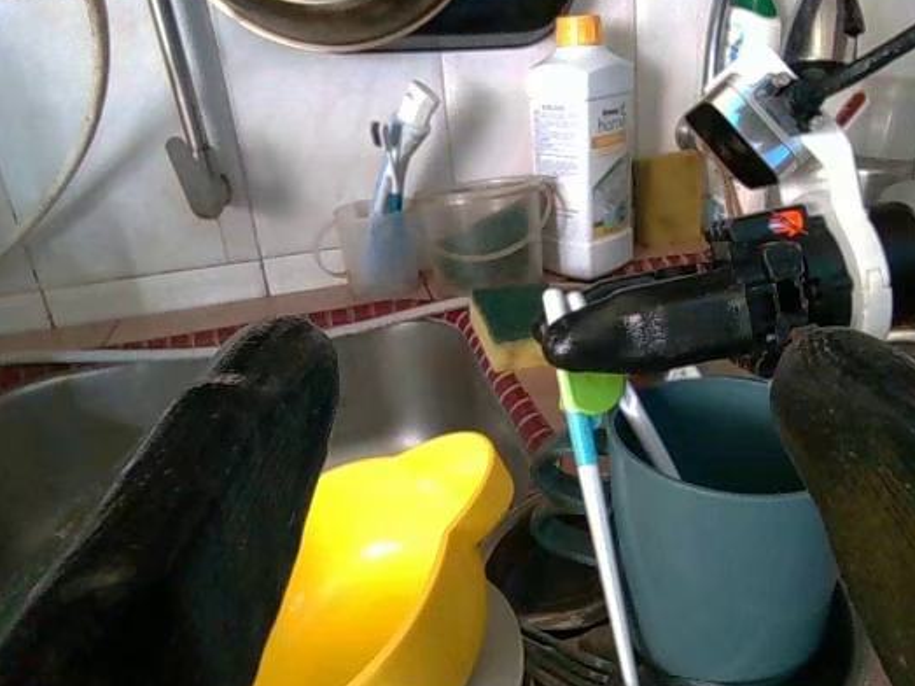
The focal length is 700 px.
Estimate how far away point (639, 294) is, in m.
0.24
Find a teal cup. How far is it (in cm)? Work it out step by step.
Location: (732, 574)
Edge pixels: (687, 381), (754, 681)
Span in the image = √((754 − 687)² + (681 − 381)²) = 307 px
Real span ≈ 10.7 cm
Distance from the camera = focal length × real span / span in the image = 700 × 10.7 / 307 = 24.4 cm
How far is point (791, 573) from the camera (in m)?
0.22
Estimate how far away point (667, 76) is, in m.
0.70
